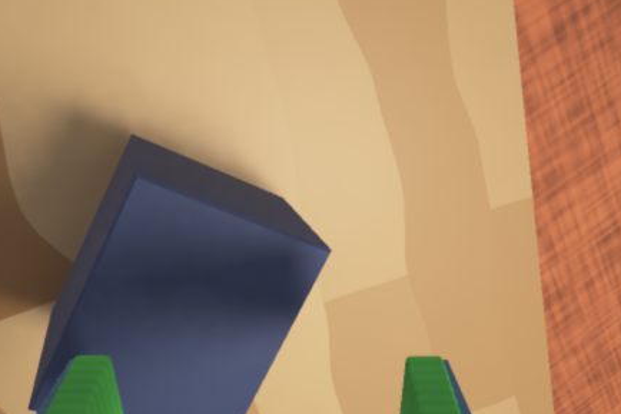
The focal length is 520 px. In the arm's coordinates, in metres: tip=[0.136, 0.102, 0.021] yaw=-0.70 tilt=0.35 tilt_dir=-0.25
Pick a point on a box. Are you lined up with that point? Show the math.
Box: at (182, 294)
Going straight down, the gripper lands at: (232, 324)
Offset right in the picture ≈ -0.014 m
Offset up in the picture ≈ 0.012 m
Picture right, in the arm's axes = (cos(yaw), sin(yaw)) = (cos(-0.70), sin(-0.70)) = (0.765, -0.644)
Picture up, in the arm's axes = (-sin(yaw), cos(yaw)) = (0.644, 0.765)
Move = offset right × picture right + offset up × picture up = -0.014 × (0.765, -0.644) + 0.012 × (0.644, 0.765) = (-0.003, 0.018) m
New position = tip + move = (0.136, 0.102) + (-0.003, 0.018) = (0.133, 0.120) m
Length of the move = √((-0.003)² + 0.018²) = 0.018 m
Lined up (within 0.02 m)? 0.018 < 0.02, so yes
